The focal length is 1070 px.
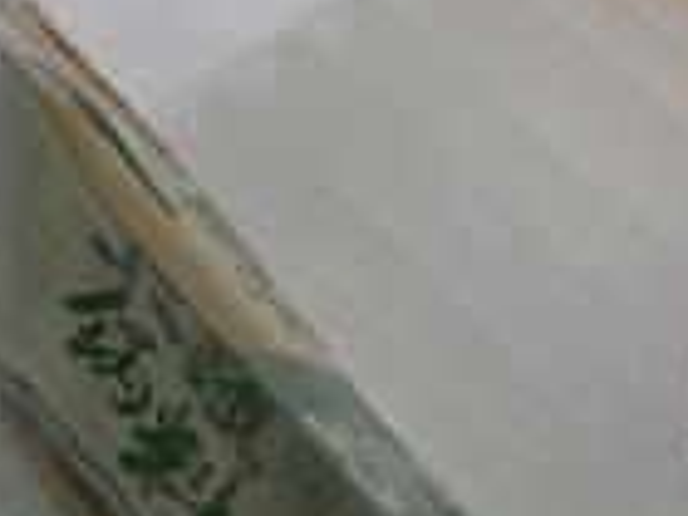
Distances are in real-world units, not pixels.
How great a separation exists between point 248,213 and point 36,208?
102mm

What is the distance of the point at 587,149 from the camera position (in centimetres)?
26.4

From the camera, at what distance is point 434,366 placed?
0.270 m

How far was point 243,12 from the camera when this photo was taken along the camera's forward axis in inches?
13.05

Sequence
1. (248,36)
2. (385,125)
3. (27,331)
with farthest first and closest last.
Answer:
(248,36) → (385,125) → (27,331)

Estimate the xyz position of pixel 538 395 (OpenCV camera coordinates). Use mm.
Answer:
(46, 33, 270)

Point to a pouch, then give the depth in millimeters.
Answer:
[208,400], 157 millimeters

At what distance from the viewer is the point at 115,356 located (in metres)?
0.171

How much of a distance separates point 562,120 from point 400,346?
6.7cm

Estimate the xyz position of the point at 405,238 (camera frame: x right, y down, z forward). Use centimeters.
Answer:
(1.4, -0.5, 26.8)

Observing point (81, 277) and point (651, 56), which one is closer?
point (81, 277)

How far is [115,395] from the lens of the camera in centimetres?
17.4

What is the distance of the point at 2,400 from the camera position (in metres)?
0.201

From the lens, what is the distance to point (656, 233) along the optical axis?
0.265 meters

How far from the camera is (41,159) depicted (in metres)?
0.159

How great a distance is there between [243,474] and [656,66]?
0.163 meters

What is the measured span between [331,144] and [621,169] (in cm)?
6.9

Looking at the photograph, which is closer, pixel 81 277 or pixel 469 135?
pixel 81 277
